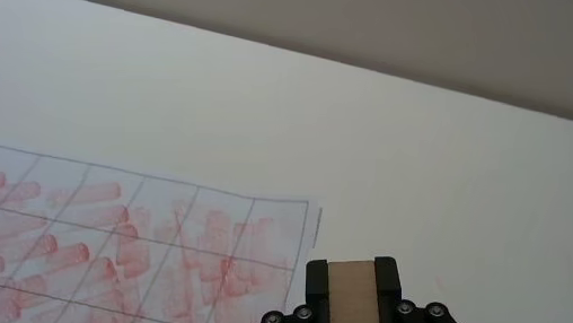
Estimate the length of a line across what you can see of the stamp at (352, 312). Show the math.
Actual size ≈ 1.6 cm
Edges: (330, 313), (378, 311)
Size in the image = √((378 − 330)² + (313 − 311)²) = 48 px
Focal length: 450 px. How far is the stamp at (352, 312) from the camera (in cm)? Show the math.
Depth = focal length × actual size ÷ size in the image = 450 × 1.6 ÷ 48 = 15.0 cm
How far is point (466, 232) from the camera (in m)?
0.253
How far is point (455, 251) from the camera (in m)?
0.245
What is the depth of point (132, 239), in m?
0.230
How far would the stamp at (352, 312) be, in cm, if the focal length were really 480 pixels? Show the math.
Depth = focal length × actual size ÷ size in the image = 480 × 1.6 ÷ 48 = 16.0 cm
